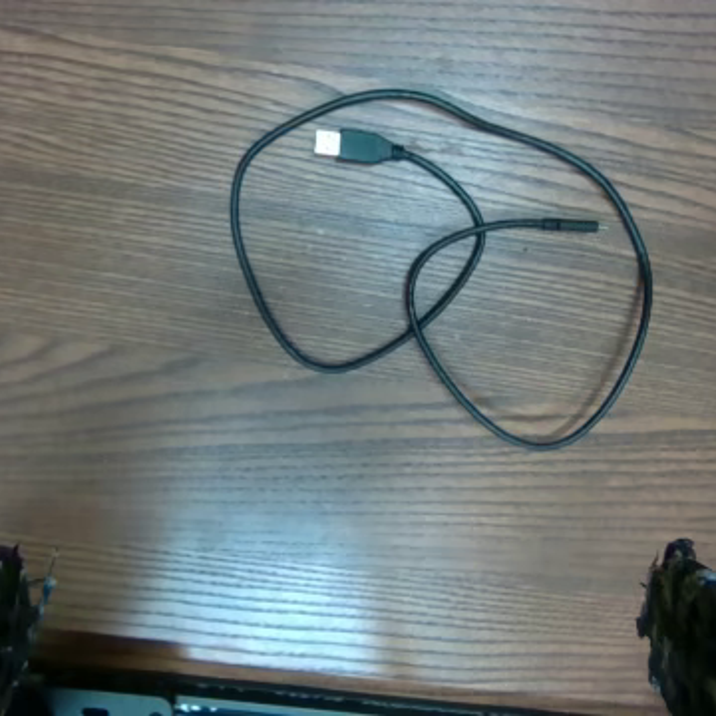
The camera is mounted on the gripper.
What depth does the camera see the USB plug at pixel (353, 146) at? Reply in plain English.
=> The distance between the camera and the USB plug at pixel (353, 146) comes out to 34.2 centimeters.
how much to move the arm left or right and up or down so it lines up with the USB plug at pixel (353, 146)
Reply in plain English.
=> To line the gripper up with the USB plug at pixel (353, 146), it should move 0.3 centimeters right and 2.3 centimeters up.
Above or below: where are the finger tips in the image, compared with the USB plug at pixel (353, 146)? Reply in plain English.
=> The finger tips appear below the USB plug at pixel (353, 146) in the image.
